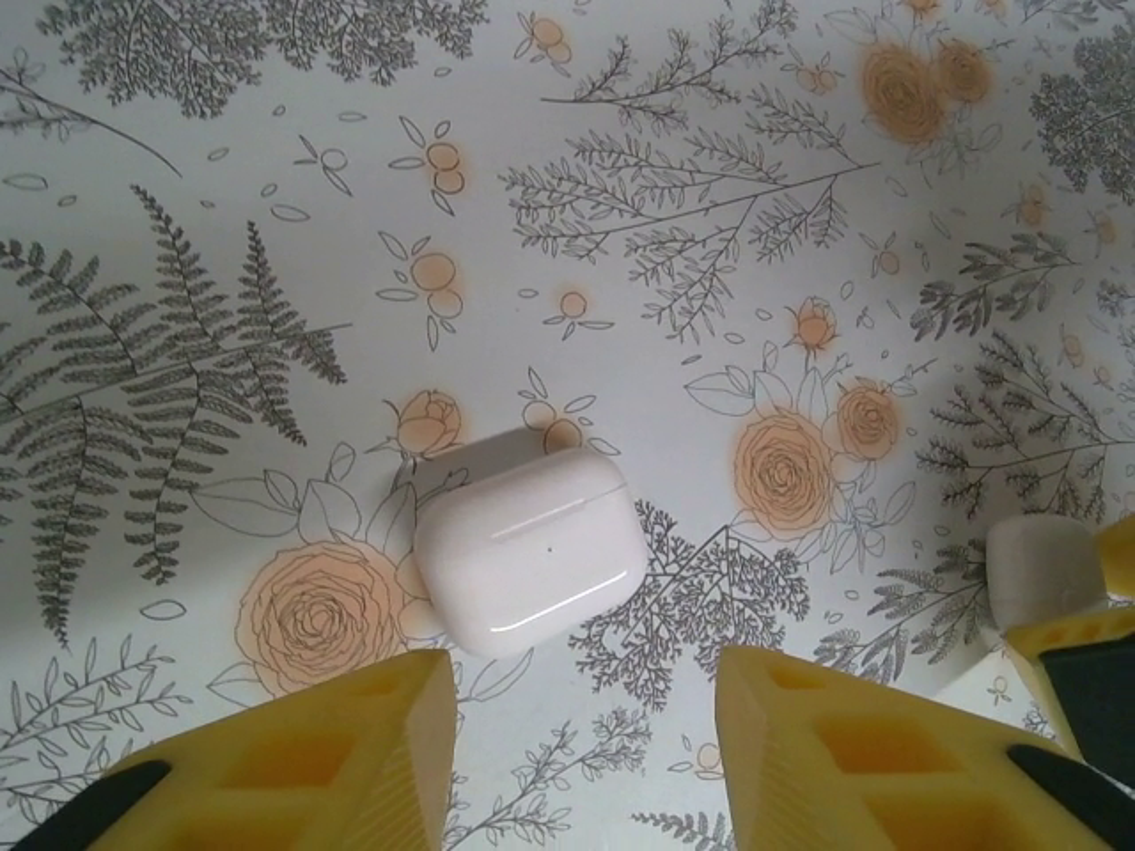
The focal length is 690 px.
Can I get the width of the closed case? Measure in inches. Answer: 2.3 inches
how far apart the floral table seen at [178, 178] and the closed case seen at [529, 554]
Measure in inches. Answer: 5.3 inches
